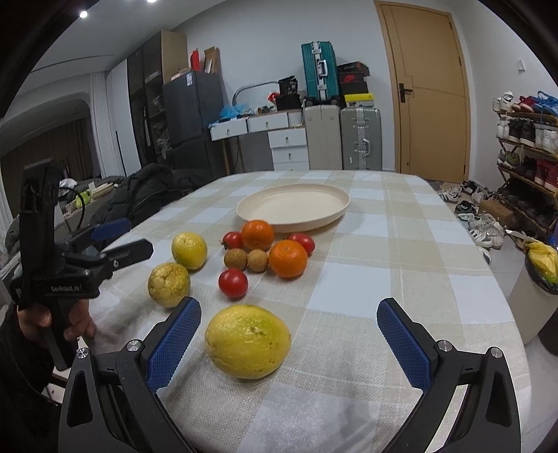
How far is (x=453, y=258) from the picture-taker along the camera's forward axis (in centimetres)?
25.3

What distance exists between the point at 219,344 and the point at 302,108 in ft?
8.235

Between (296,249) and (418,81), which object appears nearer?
(296,249)

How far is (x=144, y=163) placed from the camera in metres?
2.937

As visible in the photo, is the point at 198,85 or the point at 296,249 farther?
the point at 198,85

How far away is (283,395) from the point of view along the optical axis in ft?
0.450

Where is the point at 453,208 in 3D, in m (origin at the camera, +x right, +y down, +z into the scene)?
(1.554, -0.309, 1.568)

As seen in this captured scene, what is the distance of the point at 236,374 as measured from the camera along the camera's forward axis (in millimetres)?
127

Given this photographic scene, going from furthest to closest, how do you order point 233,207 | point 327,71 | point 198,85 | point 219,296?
1. point 198,85
2. point 327,71
3. point 233,207
4. point 219,296

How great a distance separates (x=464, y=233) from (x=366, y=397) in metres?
0.354

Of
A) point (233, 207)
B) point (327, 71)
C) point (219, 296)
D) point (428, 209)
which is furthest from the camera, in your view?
point (327, 71)

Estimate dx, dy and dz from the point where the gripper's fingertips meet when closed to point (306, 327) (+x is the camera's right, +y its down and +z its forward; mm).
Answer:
(16, 48, 68)

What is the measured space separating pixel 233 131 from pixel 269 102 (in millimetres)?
777

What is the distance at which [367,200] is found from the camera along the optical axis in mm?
466

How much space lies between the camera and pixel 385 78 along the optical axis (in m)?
2.129

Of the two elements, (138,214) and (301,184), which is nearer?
(301,184)

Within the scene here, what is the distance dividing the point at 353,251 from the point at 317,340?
15.8 cm

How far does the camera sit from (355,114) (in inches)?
71.27

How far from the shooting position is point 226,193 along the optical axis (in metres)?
0.625

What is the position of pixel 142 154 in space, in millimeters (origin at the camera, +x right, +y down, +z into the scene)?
(-2541, -1514, 2840)

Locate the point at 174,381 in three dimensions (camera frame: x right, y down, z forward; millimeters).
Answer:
(-105, 129, 145)

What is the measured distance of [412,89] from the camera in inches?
82.29

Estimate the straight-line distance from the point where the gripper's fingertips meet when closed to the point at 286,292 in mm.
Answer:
119

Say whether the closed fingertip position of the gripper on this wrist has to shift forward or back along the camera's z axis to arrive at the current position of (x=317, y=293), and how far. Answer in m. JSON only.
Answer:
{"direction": "forward", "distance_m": 0.108}

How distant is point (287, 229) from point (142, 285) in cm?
24.9

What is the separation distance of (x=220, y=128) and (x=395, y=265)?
2.828 metres

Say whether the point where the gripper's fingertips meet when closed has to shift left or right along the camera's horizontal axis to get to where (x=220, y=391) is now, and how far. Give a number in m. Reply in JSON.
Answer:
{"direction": "left", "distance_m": 0.058}
